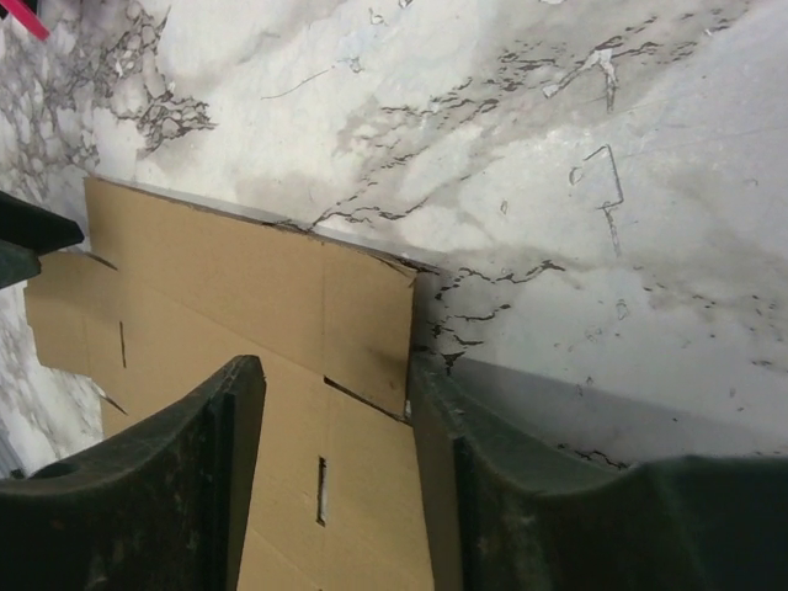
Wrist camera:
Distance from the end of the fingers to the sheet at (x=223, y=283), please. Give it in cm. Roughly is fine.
9cm
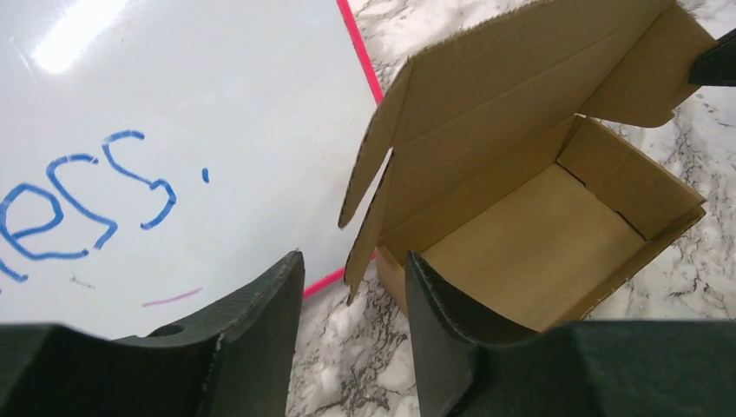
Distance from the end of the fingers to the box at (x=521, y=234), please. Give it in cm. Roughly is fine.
17cm
